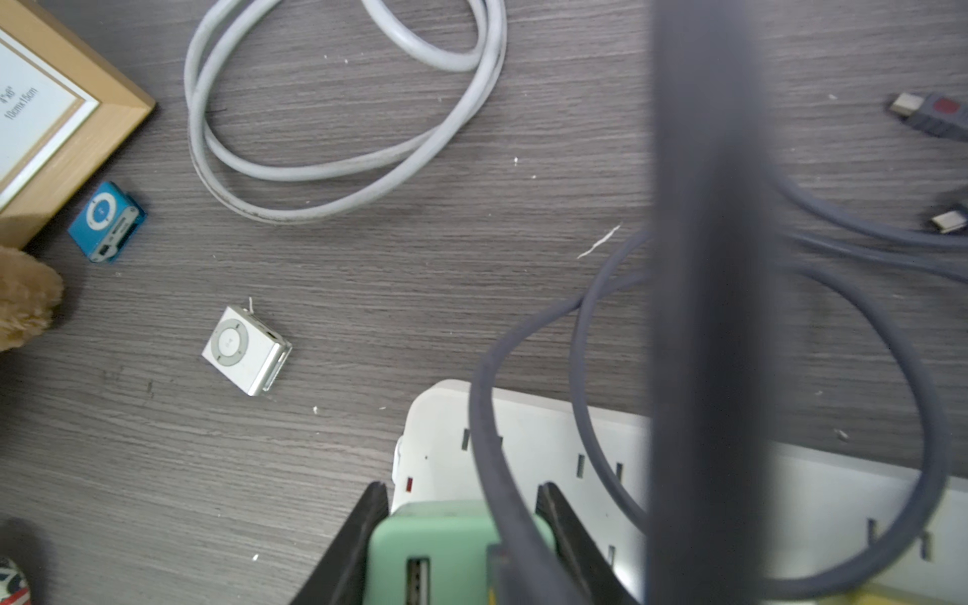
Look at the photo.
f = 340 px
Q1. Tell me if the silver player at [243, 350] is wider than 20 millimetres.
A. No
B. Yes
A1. B

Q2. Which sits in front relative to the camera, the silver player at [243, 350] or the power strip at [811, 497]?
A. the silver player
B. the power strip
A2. B

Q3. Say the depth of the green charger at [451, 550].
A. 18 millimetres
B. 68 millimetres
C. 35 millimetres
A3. B

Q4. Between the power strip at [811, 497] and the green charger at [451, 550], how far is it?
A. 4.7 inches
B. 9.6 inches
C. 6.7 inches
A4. A

